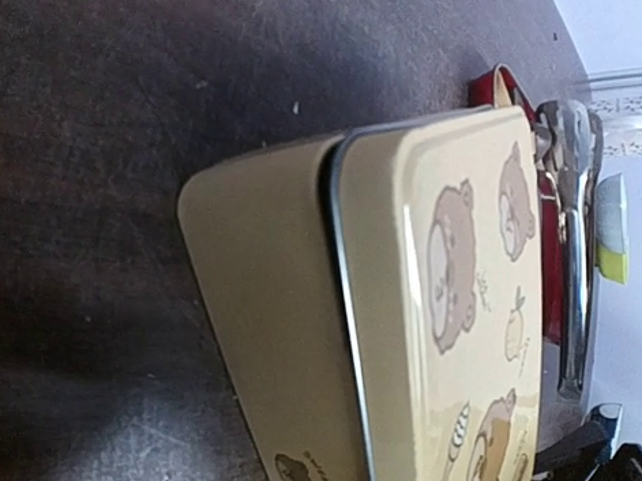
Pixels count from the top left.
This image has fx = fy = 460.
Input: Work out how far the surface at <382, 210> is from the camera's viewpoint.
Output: 0.082 m
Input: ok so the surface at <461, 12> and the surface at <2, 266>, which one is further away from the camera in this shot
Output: The surface at <461, 12>
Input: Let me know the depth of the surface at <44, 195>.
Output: 0.093 m
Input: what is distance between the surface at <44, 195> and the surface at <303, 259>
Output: 0.062 m
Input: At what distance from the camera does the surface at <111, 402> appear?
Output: 0.103 m
